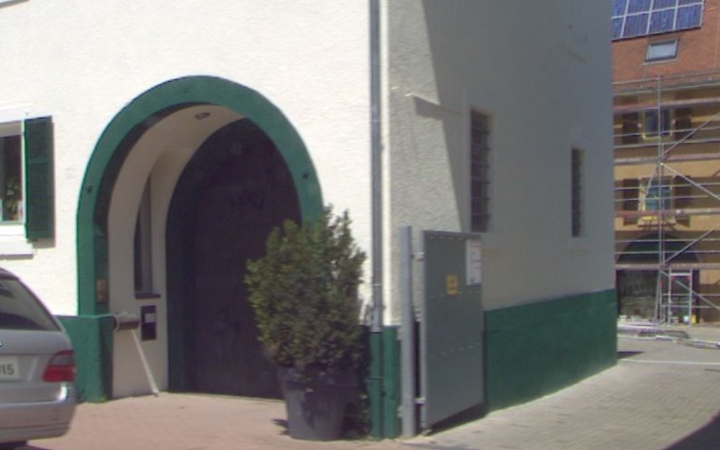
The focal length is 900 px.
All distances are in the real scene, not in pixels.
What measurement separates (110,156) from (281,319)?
3.66 m

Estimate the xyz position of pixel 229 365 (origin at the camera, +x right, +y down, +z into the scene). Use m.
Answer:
(-1.82, 1.87, 12.34)

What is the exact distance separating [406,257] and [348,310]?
3.25 ft

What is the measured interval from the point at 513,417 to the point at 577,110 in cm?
659

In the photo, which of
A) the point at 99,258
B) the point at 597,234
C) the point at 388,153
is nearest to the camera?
the point at 388,153

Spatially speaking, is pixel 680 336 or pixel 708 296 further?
pixel 708 296

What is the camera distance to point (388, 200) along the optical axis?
9.38 m

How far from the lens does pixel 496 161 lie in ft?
40.9

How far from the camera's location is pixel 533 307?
13.6 metres

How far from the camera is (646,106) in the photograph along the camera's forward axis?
37.0 meters

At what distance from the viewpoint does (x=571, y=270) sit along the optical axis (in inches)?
629

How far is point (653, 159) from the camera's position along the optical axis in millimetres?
36776

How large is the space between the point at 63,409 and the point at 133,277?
19.7ft

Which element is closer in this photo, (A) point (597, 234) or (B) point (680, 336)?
(A) point (597, 234)

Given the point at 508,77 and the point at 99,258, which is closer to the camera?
the point at 99,258

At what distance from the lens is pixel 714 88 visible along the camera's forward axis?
36.8 meters

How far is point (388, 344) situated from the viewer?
924cm

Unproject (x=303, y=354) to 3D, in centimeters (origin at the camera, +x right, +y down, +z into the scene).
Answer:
(-55, 119, 858)

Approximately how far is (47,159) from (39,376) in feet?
19.9

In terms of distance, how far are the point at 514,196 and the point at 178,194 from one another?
15.5ft

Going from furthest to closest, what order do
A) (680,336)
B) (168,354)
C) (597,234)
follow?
(680,336) > (597,234) > (168,354)

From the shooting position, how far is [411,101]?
9874 mm

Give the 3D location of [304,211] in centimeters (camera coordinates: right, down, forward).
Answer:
(-61, -14, 972)
